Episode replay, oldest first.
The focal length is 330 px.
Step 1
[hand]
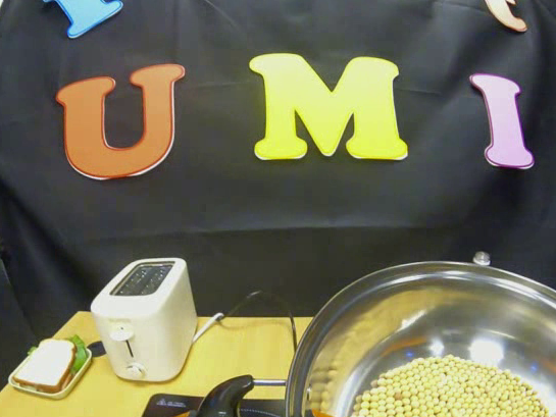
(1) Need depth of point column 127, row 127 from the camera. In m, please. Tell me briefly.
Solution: Estimated at 0.665 m.
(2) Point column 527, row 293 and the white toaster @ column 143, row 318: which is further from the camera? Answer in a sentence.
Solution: My answer is the white toaster @ column 143, row 318.
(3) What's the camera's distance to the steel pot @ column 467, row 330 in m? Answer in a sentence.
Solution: Its depth is about 0.218 m.
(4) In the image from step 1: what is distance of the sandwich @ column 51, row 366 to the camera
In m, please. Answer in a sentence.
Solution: It's about 0.364 m away.
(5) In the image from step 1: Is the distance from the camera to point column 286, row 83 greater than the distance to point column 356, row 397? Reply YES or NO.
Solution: YES.
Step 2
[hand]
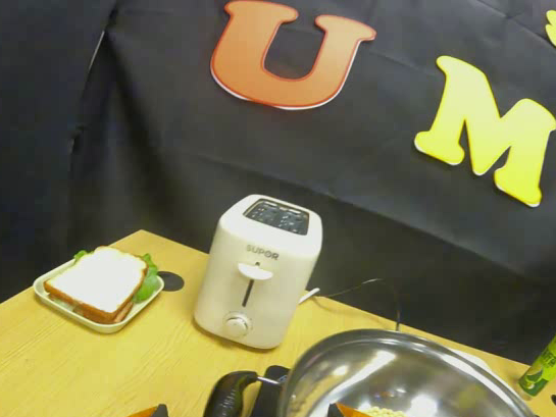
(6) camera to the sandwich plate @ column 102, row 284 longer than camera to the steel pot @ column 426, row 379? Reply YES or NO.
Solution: YES.
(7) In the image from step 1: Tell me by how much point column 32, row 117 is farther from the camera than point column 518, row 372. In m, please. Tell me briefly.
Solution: 0.433 m.
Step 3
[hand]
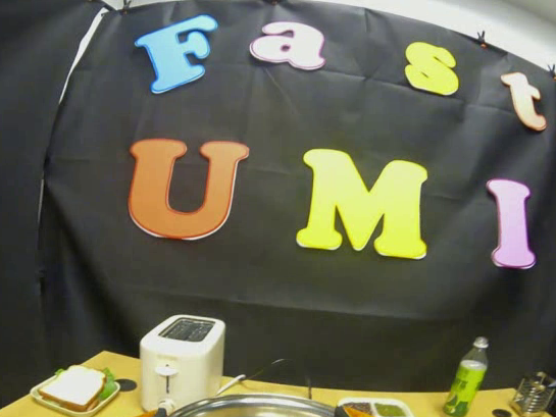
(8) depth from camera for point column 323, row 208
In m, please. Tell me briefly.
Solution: Estimated at 0.825 m.
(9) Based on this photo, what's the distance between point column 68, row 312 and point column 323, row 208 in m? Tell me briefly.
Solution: Approximately 0.754 m.
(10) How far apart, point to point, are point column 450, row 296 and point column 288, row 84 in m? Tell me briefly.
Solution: 0.779 m
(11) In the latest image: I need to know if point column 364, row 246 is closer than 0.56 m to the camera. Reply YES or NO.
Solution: NO.
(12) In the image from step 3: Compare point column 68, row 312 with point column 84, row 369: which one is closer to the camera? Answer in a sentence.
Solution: It's point column 84, row 369.
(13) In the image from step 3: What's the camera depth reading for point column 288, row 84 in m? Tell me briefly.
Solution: Roughly 0.871 m.
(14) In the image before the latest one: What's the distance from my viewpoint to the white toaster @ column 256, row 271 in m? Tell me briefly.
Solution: Roughly 0.321 m.
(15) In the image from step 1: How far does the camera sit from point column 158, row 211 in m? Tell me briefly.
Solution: 0.695 m.
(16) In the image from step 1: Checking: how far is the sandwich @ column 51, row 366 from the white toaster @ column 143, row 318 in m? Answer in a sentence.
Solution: I get 0.205 m.
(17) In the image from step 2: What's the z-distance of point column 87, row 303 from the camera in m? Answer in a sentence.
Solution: I'd estimate 0.276 m.
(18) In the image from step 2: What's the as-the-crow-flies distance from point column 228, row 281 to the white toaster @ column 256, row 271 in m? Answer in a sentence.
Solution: It's about 0.035 m.
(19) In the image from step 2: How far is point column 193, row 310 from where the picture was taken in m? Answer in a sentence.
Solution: That's 0.387 m.
